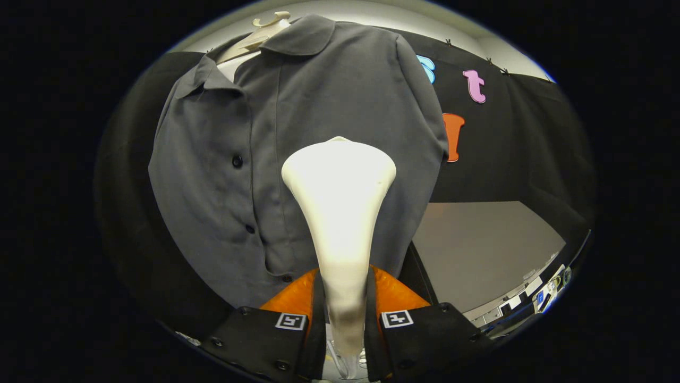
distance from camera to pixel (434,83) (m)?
0.662 meters
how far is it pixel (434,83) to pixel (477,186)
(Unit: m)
0.833 meters
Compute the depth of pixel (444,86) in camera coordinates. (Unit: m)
0.663 meters
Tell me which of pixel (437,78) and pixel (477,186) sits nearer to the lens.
Pixel (437,78)
